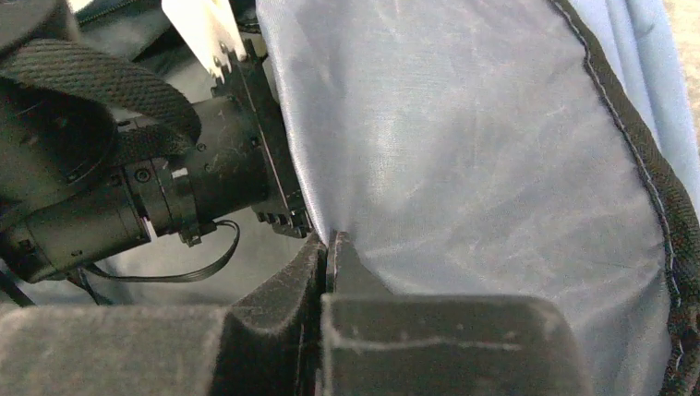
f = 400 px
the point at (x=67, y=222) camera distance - 15 centimetres
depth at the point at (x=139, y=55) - 33 centimetres
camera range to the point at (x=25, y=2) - 10 centimetres
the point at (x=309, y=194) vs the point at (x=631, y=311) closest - the point at (x=309, y=194)
